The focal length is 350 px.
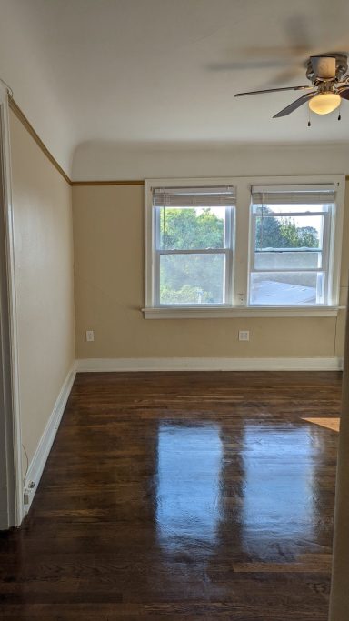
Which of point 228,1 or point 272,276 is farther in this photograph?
point 272,276

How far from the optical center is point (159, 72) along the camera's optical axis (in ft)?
7.43

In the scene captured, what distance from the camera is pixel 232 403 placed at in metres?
3.22

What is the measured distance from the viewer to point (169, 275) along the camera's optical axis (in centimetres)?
405

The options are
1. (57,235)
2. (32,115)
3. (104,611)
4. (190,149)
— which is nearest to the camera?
(104,611)

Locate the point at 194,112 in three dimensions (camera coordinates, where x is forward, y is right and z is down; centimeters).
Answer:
(291, 17, -163)

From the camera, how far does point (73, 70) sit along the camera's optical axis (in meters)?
2.23

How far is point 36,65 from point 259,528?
2802 millimetres

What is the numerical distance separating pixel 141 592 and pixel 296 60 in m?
2.91

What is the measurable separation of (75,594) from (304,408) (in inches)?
91.2

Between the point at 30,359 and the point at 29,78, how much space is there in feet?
5.26

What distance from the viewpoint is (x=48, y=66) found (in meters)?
2.15

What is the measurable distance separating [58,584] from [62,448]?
1.07m

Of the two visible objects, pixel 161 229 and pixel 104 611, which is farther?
pixel 161 229

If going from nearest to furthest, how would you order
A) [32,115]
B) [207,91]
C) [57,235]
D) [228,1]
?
[228,1] → [32,115] → [207,91] → [57,235]

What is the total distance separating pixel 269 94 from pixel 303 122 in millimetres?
739

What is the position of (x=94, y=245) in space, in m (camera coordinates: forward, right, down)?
(3.97, -0.90, -0.73)

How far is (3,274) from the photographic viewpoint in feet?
5.24

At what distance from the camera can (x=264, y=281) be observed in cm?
410

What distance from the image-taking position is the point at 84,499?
1.94 metres

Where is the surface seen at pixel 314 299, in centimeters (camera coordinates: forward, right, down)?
(413, 164, -13)

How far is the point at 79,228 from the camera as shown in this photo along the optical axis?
3934 mm

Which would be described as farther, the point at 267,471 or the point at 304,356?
the point at 304,356
